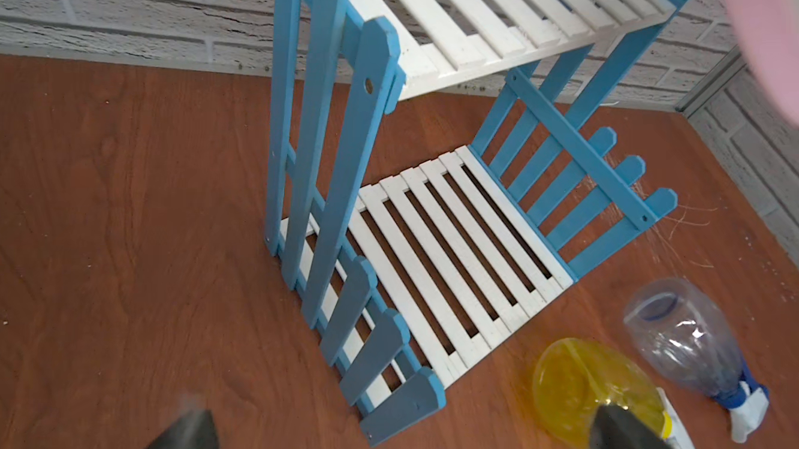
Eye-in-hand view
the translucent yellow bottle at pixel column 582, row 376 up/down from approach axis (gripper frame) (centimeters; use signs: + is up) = -20.2
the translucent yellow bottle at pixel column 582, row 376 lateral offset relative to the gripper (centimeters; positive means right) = +15.2
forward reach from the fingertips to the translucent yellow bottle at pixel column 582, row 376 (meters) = 0.184
